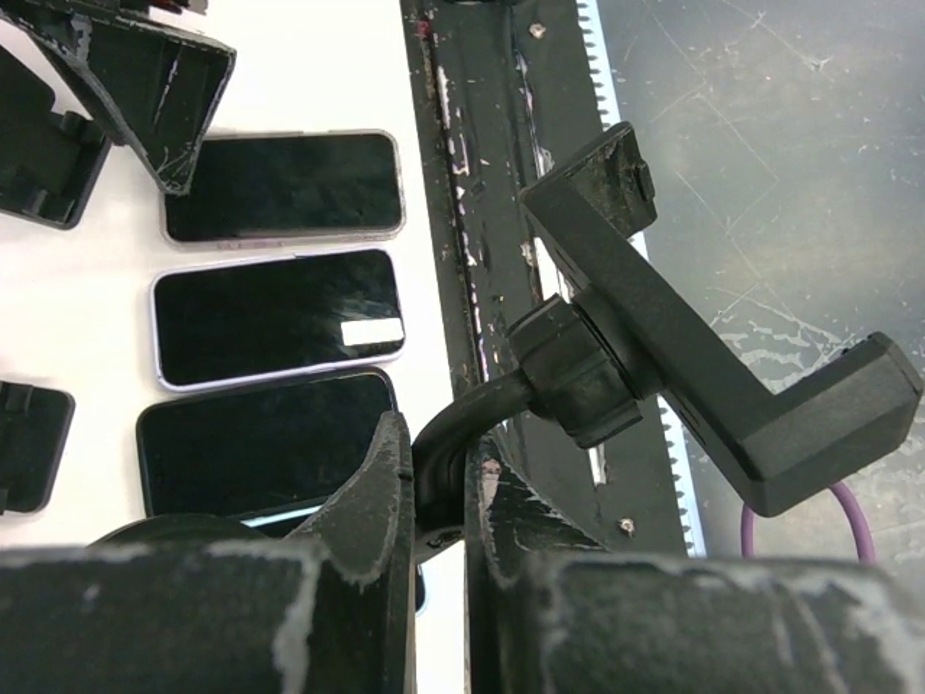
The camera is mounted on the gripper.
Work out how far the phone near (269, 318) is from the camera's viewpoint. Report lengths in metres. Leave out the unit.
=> 0.380
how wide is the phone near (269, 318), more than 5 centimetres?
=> yes
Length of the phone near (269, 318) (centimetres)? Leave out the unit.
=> 14.7
